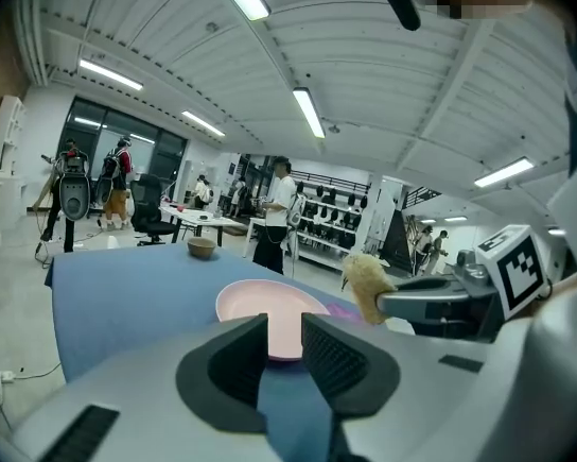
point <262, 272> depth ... 2 feet
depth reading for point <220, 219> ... 6 feet
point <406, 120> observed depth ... 6 feet
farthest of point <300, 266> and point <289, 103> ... point <300, 266>
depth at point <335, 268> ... 12 feet
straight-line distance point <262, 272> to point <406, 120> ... 9 feet
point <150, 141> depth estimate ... 10 feet
